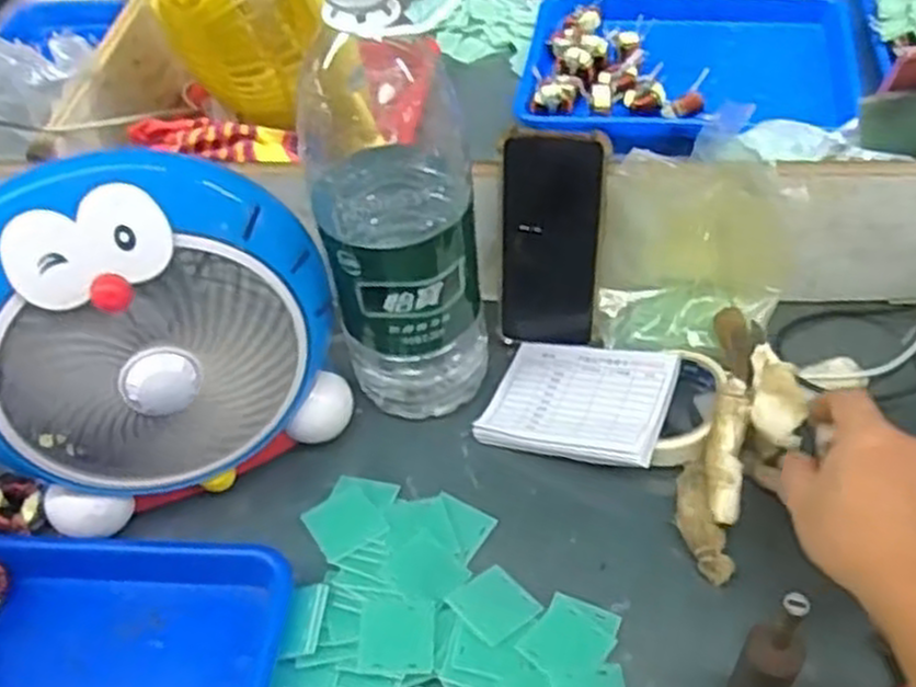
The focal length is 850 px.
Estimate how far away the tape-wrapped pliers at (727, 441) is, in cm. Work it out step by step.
Edges: (763, 332), (706, 580)
True size across the view ≈ 17.3 cm
Size in pixels = sqrt((763 - 706)^2 + (580 - 332)^2) = 254 px
Depth = focal length * true size / size in pixels = 850 * 17.3 / 254 = 57.9 cm
